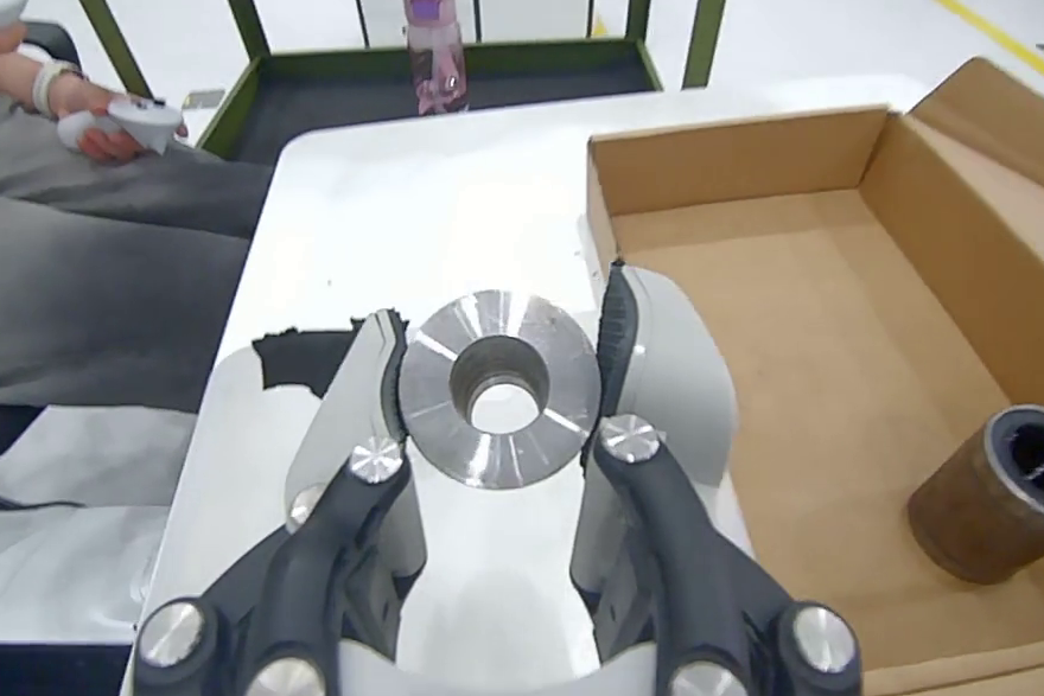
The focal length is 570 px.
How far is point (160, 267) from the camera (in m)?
0.532
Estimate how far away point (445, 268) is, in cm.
40.6
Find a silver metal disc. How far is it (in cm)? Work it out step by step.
Location: (450, 361)
Opposite edges: (399, 390), (599, 390)
Apparent size = 599 - 399 = 200 px
Real size ≈ 3.7 cm
Depth = focal length * real size / apparent size = 570 * 3.7 / 200 = 10.5 cm
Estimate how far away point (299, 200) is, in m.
0.471
